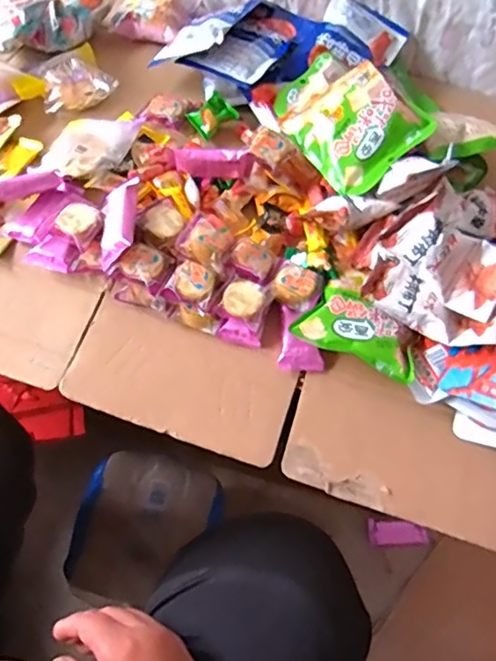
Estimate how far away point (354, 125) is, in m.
0.611
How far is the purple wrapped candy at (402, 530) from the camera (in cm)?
91.4
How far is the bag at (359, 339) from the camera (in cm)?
52.1
